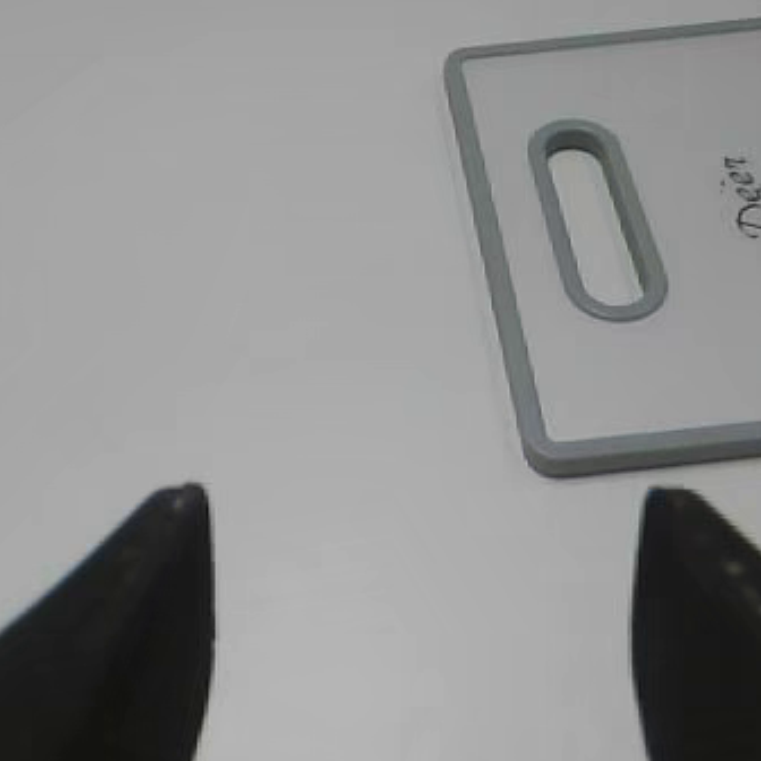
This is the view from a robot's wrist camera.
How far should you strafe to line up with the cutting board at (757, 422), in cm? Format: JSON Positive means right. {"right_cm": 12.0}
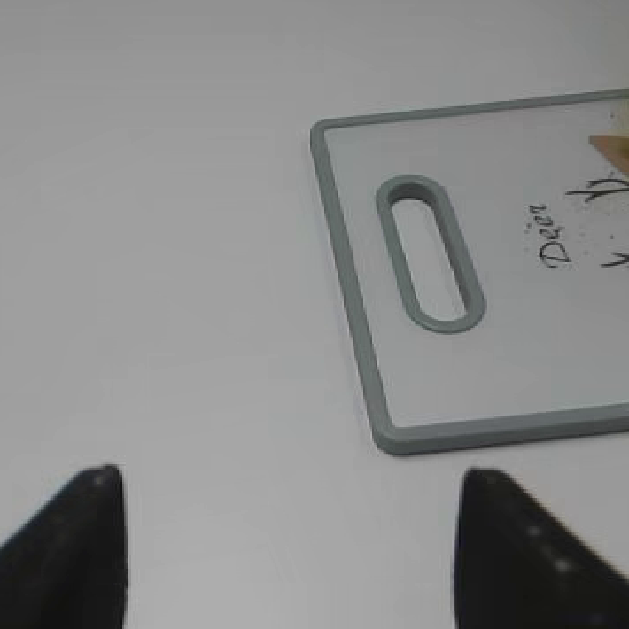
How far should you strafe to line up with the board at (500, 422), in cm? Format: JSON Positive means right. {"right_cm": 9.7}
